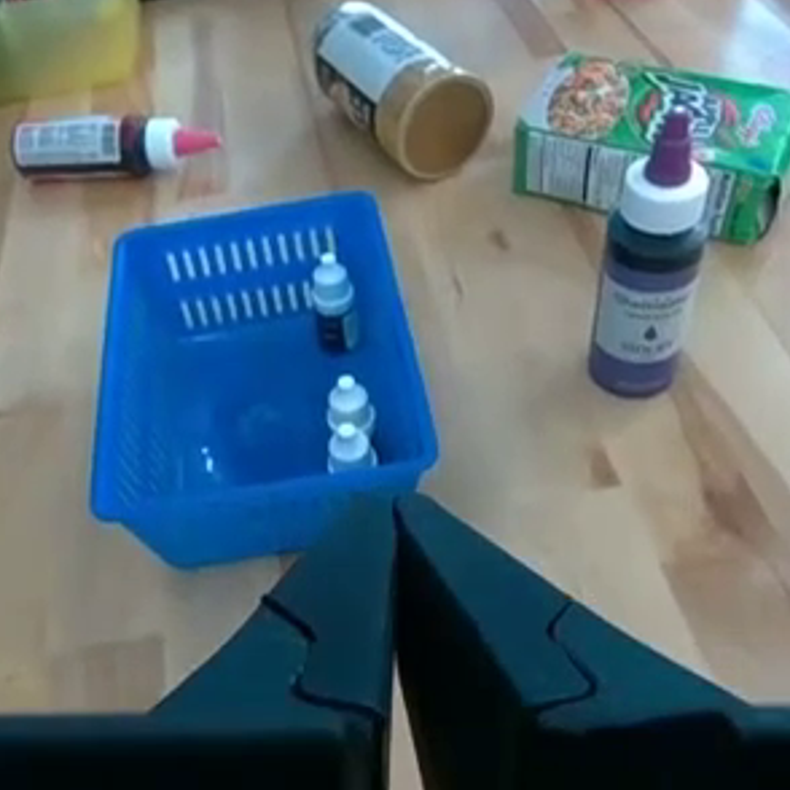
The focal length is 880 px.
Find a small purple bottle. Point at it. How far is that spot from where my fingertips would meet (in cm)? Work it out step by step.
Where the fingertips would meet: at (407, 537), depth ≈ 10.9 cm
Small purple bottle: at (659, 235), depth ≈ 29.9 cm
Ahead = object depth − fingertip depth = 29.9 − 10.9 = 19.0 cm
Right of the fingertips ≈ 10.5 cm
Down from the fingertips ≈ -7.1 cm
Total distance = √(ahead² + right² + down²) = √(19.0² + 10.5² + (-7.1)²) = 22.8 cm
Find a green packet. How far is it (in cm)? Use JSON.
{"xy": [592, 111], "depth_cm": 42.4}
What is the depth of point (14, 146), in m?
0.500
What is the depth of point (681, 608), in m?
0.291
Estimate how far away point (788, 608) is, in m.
0.286
